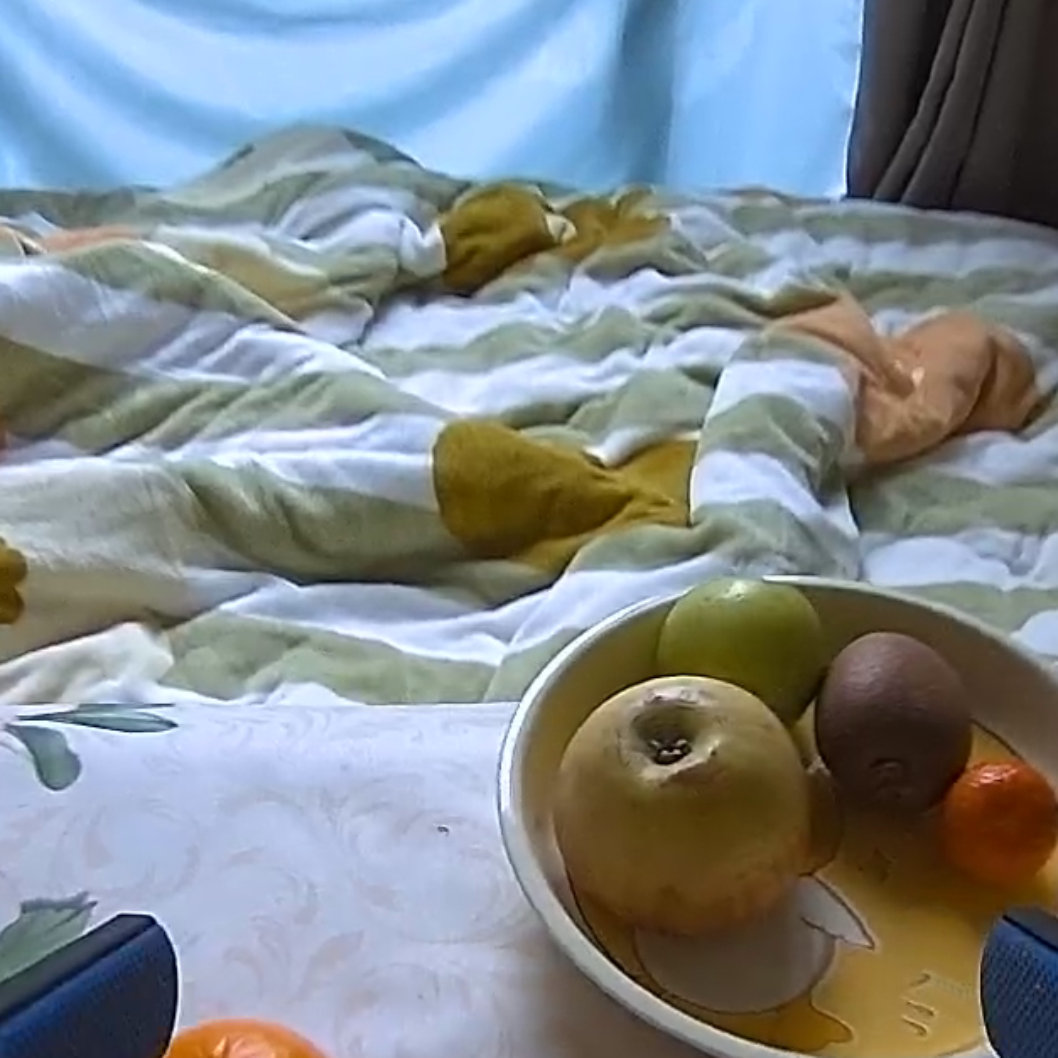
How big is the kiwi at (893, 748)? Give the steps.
Real size ≈ 5.6 cm
Edge pixels: (893, 633), (893, 814)
Size in pixels = 814 − 633 = 181 px
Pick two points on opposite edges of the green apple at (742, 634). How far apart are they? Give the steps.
Real size ≈ 5.1 cm
Edge pixels: (672, 606), (825, 668)
Size in pixels = √((825 − 672)² + (668 − 606)²) = 165 px
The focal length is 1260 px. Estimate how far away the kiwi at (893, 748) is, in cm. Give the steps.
Depth = focal length × real size ÷ size in pixels = 1260 × 5.6 ÷ 181 = 39.0 cm
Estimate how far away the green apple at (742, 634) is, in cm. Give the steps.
Depth = focal length × real size ÷ size in pixels = 1260 × 5.1 ÷ 165 = 38.9 cm
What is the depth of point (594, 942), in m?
0.343
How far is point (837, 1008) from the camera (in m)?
0.332
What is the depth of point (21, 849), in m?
0.367
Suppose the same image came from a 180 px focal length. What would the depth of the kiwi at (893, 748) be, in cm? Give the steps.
Depth = focal length × real size ÷ size in pixels = 180 × 5.6 ÷ 181 = 5.6 cm
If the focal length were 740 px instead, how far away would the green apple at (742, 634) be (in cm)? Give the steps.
Depth = focal length × real size ÷ size in pixels = 740 × 5.1 ÷ 165 = 22.9 cm
